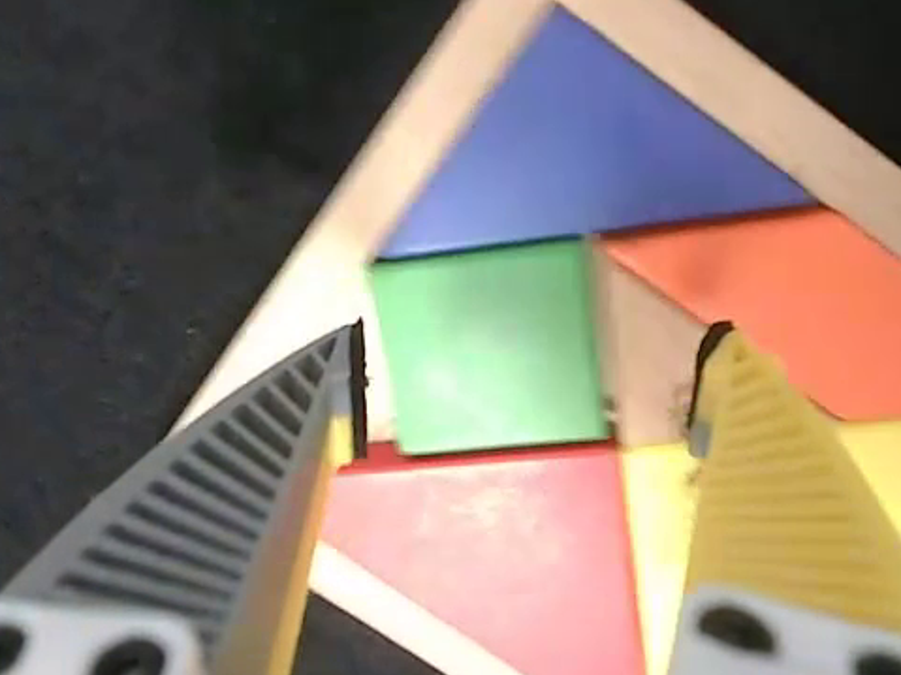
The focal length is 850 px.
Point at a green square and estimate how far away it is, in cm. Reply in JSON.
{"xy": [488, 343], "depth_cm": 14.0}
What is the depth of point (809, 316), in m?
0.132
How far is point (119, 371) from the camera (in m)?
0.154
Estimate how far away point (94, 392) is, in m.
0.156
